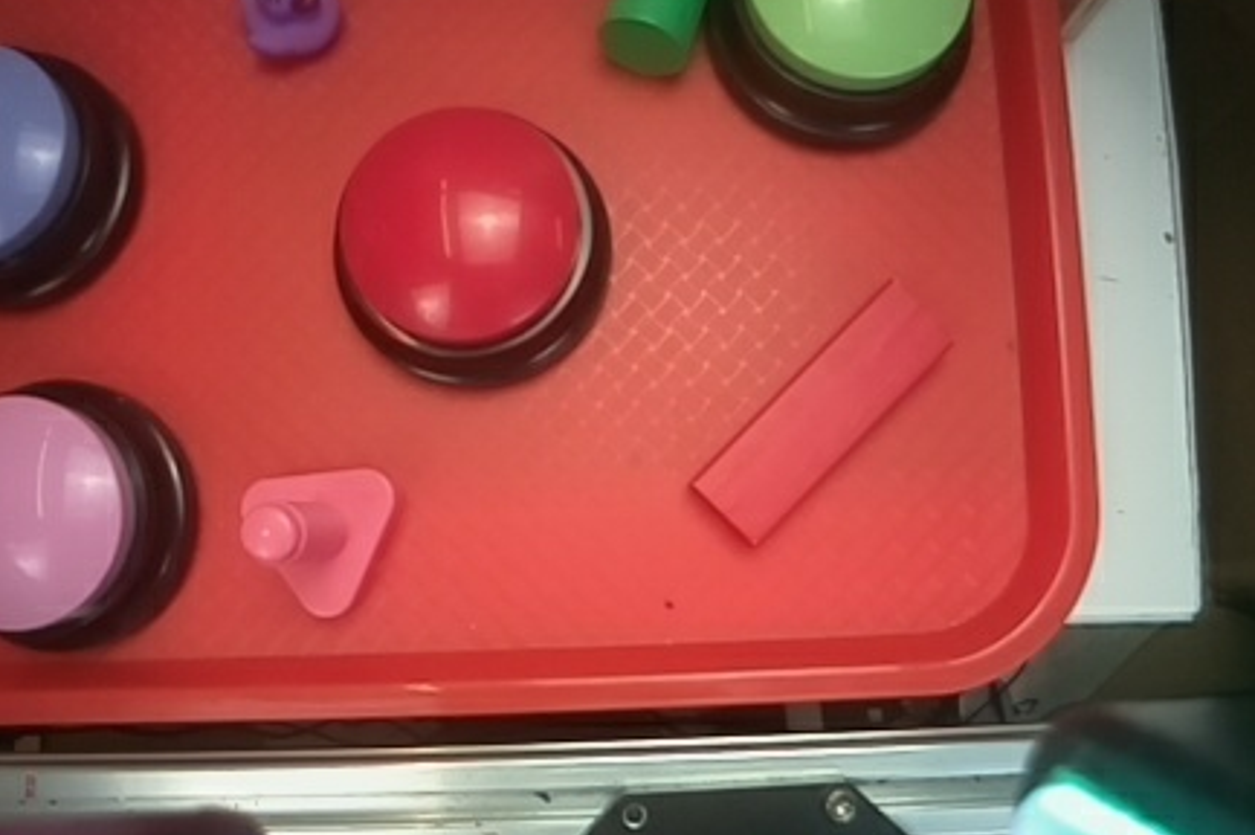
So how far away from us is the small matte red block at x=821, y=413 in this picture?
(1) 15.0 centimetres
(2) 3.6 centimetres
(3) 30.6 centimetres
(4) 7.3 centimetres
(3)
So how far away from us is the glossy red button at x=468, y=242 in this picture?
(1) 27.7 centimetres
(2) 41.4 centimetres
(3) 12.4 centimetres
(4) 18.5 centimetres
(1)
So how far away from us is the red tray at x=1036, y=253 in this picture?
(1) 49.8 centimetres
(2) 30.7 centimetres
(2)
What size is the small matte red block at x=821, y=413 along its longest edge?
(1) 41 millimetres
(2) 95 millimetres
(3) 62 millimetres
(2)
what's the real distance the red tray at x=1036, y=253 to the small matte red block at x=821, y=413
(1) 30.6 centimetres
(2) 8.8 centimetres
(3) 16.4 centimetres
(2)
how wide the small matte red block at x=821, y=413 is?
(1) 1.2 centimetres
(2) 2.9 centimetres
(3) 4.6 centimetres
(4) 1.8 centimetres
(2)
